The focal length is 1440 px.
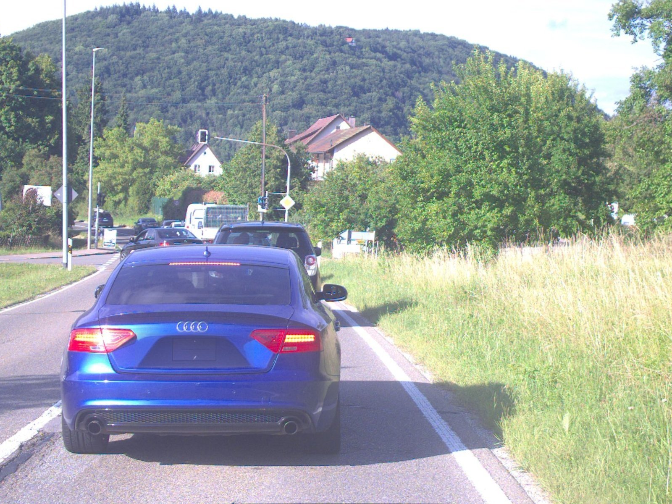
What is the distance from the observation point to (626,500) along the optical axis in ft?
24.9

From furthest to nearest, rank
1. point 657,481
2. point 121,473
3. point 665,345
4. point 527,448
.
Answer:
point 665,345
point 527,448
point 121,473
point 657,481

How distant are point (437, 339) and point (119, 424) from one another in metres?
9.46

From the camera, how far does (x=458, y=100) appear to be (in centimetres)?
4240

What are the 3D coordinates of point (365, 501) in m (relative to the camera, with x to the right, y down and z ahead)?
(0.16, 1.39, 8.07)

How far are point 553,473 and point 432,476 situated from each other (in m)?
0.75

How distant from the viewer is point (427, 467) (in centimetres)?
931

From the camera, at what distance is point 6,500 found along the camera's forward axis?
7.98 m

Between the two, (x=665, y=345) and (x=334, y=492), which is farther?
(x=665, y=345)

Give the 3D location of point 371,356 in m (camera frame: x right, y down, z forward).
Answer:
(0.42, 1.23, 16.97)

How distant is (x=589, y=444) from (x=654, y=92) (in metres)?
28.2

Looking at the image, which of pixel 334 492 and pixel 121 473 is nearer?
pixel 334 492

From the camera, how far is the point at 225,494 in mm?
8338

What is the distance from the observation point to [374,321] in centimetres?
2330

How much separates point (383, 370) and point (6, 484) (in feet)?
23.7

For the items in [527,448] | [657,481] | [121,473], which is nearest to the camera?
[657,481]

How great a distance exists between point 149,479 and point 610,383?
16.7 feet

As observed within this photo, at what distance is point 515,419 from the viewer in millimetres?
10984

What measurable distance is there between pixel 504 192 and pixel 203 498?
3348 cm

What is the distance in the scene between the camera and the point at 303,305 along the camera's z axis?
8.84 metres

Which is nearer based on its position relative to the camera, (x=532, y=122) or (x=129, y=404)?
(x=129, y=404)

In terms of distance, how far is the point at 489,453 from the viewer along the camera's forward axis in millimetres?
9837

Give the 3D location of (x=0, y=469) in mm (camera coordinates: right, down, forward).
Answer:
(-2099, 1354, 8990)
